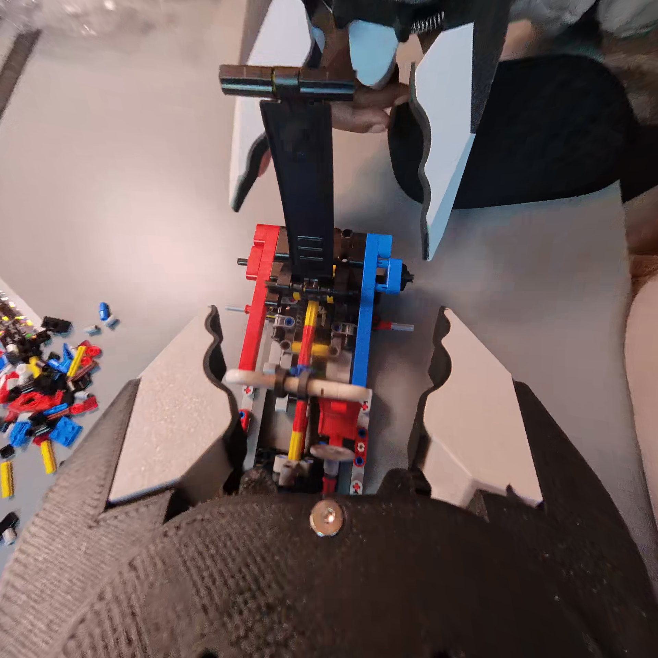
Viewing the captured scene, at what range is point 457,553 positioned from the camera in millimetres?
46

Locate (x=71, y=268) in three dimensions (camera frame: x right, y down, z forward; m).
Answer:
(-0.223, -0.052, 0.240)

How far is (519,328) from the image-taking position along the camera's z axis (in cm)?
20.0

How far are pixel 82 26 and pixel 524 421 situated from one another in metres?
0.503

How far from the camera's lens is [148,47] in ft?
0.967

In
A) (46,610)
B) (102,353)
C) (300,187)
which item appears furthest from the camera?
(102,353)

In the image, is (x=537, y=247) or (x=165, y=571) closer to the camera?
(x=165, y=571)

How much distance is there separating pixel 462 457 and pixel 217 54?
0.410m

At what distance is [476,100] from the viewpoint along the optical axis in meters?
0.129

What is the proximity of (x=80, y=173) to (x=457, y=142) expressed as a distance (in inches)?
13.02

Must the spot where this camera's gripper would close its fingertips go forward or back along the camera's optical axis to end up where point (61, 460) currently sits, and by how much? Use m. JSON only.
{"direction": "forward", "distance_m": 0.052}

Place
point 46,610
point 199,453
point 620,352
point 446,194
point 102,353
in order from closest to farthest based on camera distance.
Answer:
point 46,610, point 199,453, point 446,194, point 620,352, point 102,353

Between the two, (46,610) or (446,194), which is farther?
(446,194)

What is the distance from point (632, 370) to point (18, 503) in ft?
1.399

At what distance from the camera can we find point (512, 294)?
20.6 centimetres

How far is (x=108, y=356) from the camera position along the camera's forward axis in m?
0.219

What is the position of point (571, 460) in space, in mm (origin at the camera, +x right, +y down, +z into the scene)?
(56, 31, 64)

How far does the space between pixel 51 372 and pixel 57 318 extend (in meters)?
0.042

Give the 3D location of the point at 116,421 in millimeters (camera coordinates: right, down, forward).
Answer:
(-55, 24, 72)

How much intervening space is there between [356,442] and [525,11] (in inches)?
12.52

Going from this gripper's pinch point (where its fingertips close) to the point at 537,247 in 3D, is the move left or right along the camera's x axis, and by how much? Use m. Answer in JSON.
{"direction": "right", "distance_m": 0.160}

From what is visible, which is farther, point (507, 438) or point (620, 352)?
point (620, 352)

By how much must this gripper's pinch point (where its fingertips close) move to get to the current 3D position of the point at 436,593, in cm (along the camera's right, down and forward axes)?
(1.6, 5.4, -11.1)

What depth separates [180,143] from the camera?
0.263 metres

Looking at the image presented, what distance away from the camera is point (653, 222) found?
0.761 feet

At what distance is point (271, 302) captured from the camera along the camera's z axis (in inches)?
6.70

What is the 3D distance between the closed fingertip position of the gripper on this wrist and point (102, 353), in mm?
196
